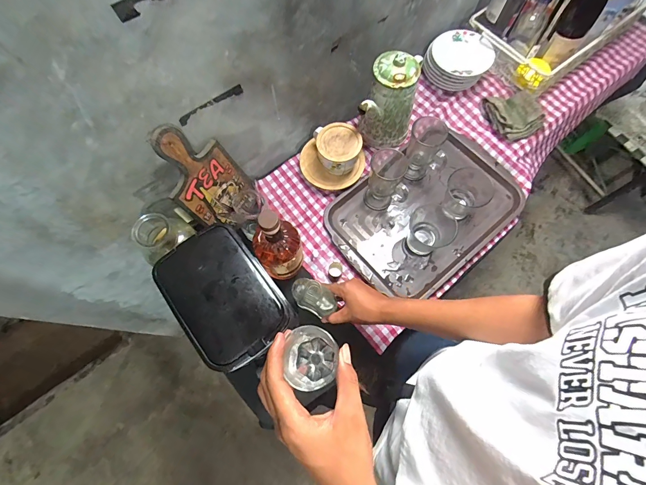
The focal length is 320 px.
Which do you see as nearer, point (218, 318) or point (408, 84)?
point (218, 318)

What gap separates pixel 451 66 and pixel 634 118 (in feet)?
2.882

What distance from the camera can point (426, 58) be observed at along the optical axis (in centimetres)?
81.6

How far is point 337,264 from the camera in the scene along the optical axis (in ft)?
2.390

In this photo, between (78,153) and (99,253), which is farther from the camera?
(99,253)

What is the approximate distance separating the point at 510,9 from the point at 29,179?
104.8 centimetres

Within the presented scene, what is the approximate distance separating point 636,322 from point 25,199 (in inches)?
28.12

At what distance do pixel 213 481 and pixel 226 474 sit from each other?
51mm

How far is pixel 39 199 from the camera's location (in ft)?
1.637

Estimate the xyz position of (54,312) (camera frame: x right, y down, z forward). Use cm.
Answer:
(-61.2, 16.0, 73.5)

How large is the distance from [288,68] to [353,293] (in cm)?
44.0

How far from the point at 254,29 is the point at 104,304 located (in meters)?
0.761

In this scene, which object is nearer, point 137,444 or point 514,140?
point 514,140

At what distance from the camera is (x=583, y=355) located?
0.732 feet

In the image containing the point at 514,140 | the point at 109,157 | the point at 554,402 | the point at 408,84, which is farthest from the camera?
the point at 514,140

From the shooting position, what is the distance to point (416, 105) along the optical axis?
874 millimetres

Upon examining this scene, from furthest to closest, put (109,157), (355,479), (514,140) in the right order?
(514,140) > (109,157) > (355,479)

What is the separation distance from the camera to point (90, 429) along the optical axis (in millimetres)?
1347

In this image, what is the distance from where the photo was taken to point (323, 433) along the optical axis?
0.269 meters

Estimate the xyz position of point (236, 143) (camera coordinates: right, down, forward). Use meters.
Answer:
(-0.183, -0.209, 0.684)

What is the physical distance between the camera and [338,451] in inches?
10.50

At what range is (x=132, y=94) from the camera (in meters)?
0.465

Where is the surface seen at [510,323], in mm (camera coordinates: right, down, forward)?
(241, 104, 414)
